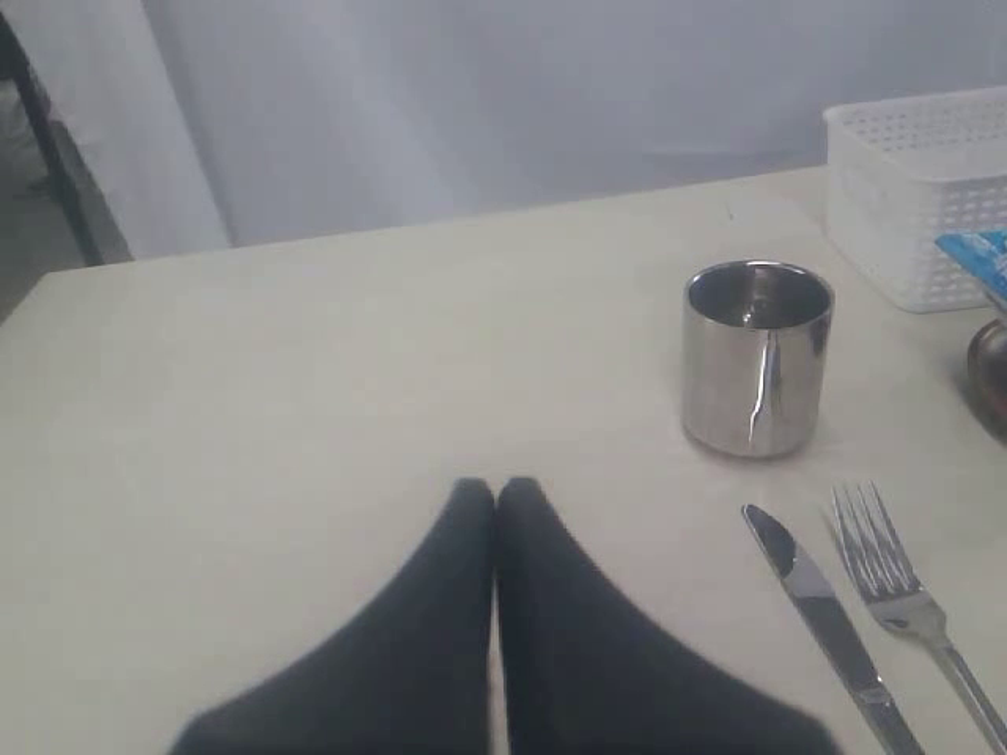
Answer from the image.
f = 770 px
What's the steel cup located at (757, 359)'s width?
62 mm

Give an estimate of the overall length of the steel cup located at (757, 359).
95 mm

